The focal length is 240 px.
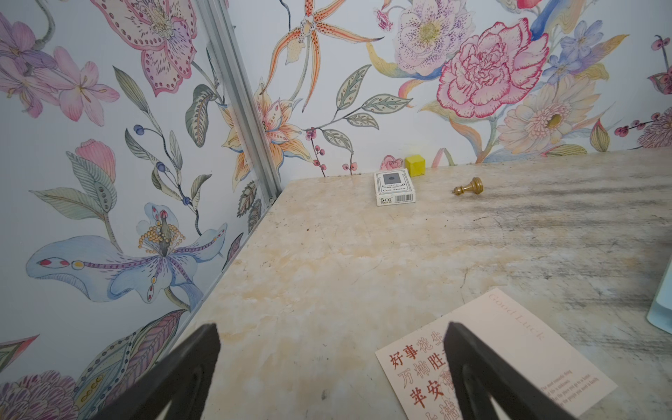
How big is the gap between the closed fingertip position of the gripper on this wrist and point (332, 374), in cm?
13.7

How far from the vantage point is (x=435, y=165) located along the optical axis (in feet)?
1.569

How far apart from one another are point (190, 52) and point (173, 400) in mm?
445

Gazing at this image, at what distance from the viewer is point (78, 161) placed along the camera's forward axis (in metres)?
0.237

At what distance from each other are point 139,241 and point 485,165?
568 mm

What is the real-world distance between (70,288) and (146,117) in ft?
0.651

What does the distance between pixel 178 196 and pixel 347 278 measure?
0.266 metres

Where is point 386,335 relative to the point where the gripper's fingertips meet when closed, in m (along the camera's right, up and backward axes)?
(0.050, -0.064, -0.125)

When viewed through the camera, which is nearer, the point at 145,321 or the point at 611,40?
the point at 145,321

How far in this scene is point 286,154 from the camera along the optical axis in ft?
1.729

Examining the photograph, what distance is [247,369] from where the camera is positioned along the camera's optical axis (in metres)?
0.219

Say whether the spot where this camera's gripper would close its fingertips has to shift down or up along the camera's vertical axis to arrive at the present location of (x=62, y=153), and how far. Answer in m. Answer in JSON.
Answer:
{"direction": "up", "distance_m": 0.097}

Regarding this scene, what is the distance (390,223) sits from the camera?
35.8 cm

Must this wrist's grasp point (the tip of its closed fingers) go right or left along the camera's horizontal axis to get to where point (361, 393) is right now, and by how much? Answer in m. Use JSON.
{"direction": "right", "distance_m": 0.023}

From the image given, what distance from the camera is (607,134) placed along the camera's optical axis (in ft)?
1.310

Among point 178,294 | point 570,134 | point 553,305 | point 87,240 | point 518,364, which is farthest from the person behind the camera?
point 570,134

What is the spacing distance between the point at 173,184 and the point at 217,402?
26.3cm

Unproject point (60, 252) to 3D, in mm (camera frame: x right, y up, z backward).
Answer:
(-256, -43, -221)

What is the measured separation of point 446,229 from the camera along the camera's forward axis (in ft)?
1.068

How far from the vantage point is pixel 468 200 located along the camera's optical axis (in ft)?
1.208

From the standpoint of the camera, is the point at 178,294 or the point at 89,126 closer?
the point at 89,126

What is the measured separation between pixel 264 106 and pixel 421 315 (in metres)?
0.446

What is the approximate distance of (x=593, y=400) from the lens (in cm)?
15.9

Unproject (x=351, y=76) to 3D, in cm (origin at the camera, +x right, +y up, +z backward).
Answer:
(3.3, 21.7, -42.5)

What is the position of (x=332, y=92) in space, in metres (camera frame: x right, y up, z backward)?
(0.000, 0.199, -0.445)

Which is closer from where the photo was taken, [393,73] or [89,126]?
[89,126]

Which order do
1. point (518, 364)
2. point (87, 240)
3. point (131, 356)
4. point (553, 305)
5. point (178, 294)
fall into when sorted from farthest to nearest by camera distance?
point (178, 294) > point (131, 356) > point (87, 240) > point (553, 305) > point (518, 364)
